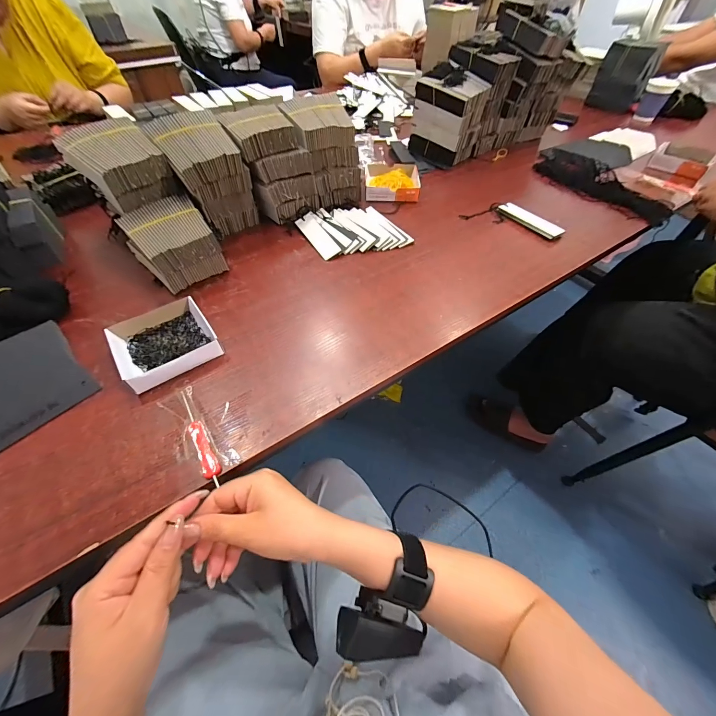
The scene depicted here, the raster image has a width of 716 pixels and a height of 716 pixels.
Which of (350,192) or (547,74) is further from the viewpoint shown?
(547,74)

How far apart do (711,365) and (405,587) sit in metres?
0.729

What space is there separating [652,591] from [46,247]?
1.553 m

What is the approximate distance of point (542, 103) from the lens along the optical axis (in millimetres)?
799

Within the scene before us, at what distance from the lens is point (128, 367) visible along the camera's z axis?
1.152 ft

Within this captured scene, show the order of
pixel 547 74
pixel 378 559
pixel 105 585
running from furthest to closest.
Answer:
pixel 547 74, pixel 378 559, pixel 105 585

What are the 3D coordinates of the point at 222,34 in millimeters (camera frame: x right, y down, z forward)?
(-781, -1865, 1777)

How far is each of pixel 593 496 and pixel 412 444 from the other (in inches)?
22.10

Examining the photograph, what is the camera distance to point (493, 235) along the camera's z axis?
1.845 feet

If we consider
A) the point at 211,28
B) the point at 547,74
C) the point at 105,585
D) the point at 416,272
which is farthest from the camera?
the point at 211,28

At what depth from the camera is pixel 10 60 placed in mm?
938

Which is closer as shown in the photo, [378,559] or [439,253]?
[378,559]

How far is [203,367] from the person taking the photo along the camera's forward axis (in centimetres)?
37.6

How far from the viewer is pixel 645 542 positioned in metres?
0.889

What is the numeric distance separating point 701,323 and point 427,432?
714mm

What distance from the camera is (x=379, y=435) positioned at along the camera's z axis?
1.087 m

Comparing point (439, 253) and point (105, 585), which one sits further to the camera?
point (439, 253)

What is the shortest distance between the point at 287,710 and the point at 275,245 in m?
0.620

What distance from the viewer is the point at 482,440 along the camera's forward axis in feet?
3.453

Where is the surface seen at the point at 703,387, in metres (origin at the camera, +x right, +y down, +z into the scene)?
(0.680, 0.059, 0.608)

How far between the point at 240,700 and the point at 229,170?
2.250 ft

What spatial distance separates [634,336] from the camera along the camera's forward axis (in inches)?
25.56

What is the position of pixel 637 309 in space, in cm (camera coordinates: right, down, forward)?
(58.9, -10.2, 64.9)
